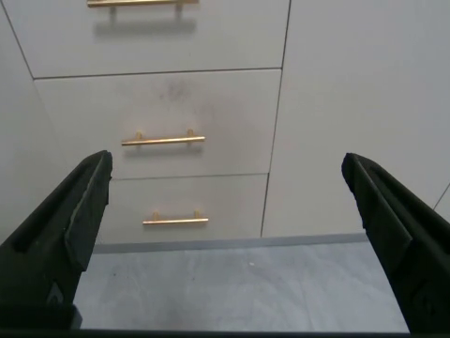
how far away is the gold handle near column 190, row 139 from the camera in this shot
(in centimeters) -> 55.9 cm
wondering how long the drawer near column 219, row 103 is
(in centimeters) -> 39.8 cm
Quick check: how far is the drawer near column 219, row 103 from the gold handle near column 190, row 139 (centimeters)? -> 8.3 cm
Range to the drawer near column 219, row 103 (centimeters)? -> 53.2 cm
